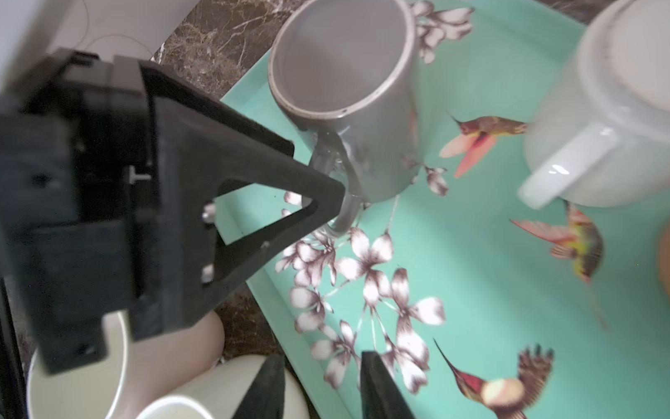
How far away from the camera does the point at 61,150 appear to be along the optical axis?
5.0 cm

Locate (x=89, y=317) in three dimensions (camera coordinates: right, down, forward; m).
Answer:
(-0.061, 0.025, 0.067)

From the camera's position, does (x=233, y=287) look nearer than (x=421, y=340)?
Yes

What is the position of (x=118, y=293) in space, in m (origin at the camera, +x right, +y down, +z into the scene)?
(-0.056, 0.020, 0.069)

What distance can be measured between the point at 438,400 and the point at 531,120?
0.191 meters

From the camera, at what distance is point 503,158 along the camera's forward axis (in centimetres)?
21.1

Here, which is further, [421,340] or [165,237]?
[421,340]

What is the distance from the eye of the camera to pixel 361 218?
0.751 ft

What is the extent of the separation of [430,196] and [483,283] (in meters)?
0.067

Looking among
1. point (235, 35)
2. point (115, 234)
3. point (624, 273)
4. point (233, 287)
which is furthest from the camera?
point (235, 35)

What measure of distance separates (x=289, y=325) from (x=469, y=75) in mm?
241

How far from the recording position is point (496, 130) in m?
0.217

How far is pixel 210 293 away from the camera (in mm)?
91

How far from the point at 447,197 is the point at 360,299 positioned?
0.098 m

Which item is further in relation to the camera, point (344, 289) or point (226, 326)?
point (226, 326)

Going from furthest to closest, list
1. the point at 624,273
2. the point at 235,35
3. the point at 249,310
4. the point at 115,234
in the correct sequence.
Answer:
1. the point at 235,35
2. the point at 249,310
3. the point at 624,273
4. the point at 115,234

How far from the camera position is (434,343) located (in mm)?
193

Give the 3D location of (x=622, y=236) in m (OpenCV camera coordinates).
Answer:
(0.178, 0.016, 0.180)

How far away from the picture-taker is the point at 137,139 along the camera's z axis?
0.075 meters

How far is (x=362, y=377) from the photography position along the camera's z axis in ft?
0.290

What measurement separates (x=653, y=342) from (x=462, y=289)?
0.098 metres

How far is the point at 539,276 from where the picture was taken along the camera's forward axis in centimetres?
18.6

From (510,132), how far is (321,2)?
0.530 feet
